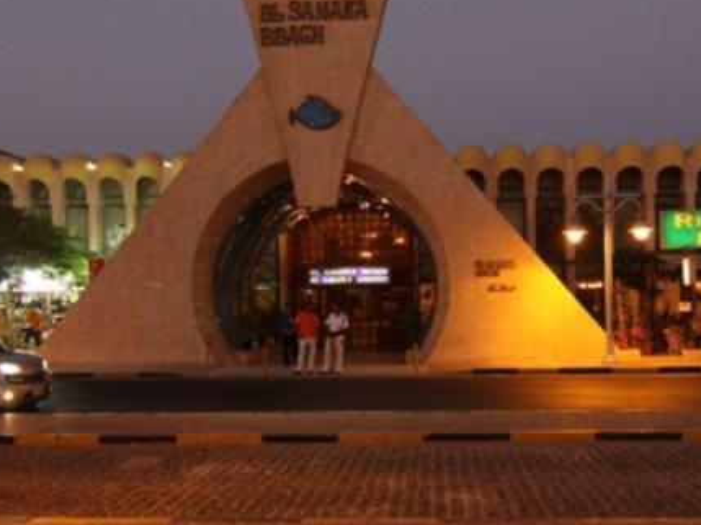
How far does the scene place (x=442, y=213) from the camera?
27919mm

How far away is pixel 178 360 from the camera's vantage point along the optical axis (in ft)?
93.2

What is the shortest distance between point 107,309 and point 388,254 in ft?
45.9

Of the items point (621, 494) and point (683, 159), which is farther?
point (683, 159)

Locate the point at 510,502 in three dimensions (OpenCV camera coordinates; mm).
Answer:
(1407, 2118, 9662)

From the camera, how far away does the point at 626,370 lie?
26.3m

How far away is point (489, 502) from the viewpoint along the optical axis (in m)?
9.67

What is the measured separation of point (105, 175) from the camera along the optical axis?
4437 centimetres

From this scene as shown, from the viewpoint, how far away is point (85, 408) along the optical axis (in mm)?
18819

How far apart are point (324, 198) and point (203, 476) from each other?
1716 cm

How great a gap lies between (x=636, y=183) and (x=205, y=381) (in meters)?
26.0

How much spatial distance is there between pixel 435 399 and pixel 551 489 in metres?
9.53

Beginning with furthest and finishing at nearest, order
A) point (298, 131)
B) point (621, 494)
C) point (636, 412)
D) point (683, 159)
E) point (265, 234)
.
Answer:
point (683, 159), point (265, 234), point (298, 131), point (636, 412), point (621, 494)

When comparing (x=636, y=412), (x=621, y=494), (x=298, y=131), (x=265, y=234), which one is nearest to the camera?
(x=621, y=494)

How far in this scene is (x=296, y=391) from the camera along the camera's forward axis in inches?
862

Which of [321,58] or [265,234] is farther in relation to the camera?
[265,234]

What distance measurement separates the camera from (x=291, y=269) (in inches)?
1629

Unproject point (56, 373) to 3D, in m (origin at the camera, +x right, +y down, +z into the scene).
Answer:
(-7.32, 2.76, 26.77)

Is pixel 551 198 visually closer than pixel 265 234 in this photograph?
No

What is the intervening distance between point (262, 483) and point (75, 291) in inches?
1322

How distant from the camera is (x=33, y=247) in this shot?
34.7 meters

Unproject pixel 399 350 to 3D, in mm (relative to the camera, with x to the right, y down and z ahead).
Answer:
(1585, 2879, 35674)

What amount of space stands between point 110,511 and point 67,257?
2964 centimetres
